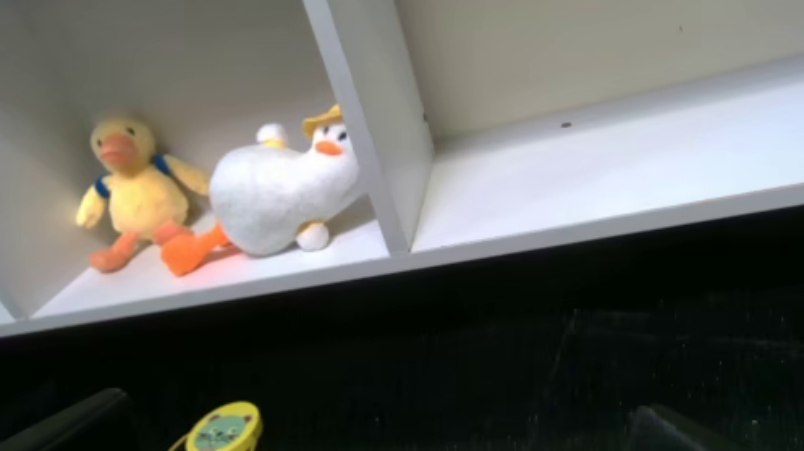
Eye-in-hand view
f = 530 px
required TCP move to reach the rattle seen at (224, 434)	left by 110 mm, down by 199 mm, forward by 168 mm
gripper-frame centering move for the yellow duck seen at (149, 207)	left by 211 mm, down by 114 mm
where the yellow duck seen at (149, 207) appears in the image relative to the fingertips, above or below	above
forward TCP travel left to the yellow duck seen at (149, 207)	335 mm
